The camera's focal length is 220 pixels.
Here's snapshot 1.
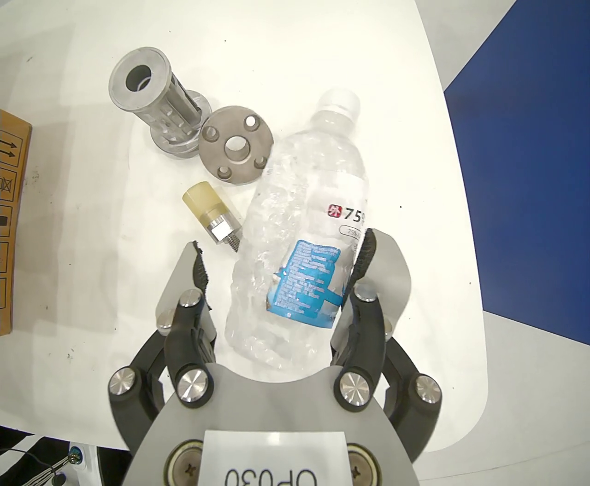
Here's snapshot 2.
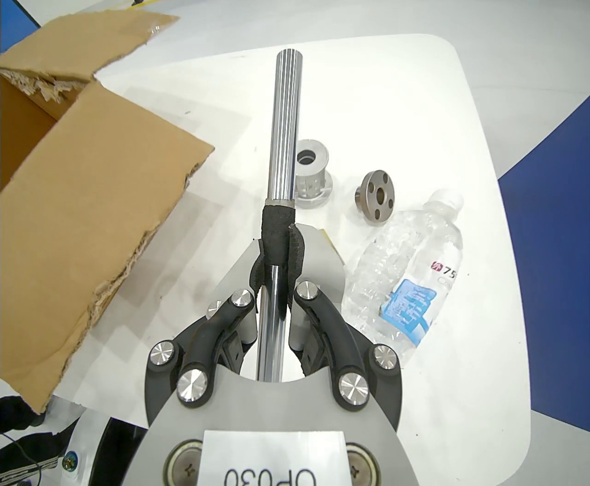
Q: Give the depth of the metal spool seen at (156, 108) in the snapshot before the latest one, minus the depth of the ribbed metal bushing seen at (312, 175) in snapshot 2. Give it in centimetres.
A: -7.8 cm.
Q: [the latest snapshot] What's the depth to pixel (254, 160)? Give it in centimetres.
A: Approximately 31.7 cm.
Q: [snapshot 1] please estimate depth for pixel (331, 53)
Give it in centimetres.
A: Approximately 18.9 cm.
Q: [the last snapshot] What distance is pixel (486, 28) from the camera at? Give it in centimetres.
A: Approximately 114.8 cm.
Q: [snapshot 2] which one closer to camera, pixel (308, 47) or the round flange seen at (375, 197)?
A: The round flange seen at (375, 197).
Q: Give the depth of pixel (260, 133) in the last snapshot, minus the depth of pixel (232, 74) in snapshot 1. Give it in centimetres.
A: 13.1 cm.
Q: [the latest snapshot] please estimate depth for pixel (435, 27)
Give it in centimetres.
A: Approximately 120.3 cm.
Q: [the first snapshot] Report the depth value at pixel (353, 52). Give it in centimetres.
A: Approximately 18.6 cm.
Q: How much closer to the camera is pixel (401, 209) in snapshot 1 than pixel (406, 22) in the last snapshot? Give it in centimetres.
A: 108.1 cm.
